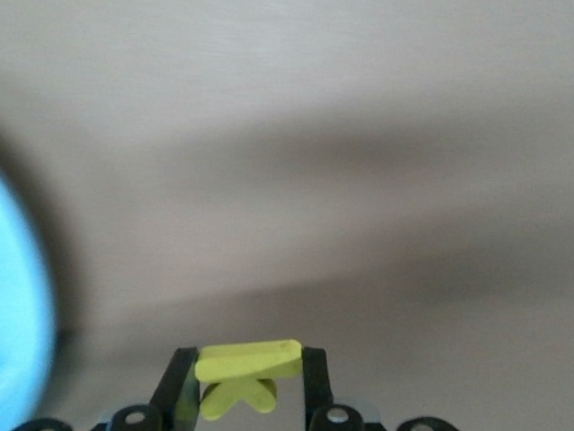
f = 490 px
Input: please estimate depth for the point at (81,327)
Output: Approximately 23 cm.
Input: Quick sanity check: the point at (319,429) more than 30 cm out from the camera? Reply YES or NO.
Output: NO
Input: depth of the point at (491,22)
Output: It's 19 cm away.
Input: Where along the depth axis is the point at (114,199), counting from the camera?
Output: 21 cm.
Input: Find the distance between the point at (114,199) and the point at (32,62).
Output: Around 7 cm.
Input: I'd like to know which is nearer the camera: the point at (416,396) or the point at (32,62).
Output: The point at (32,62) is closer.
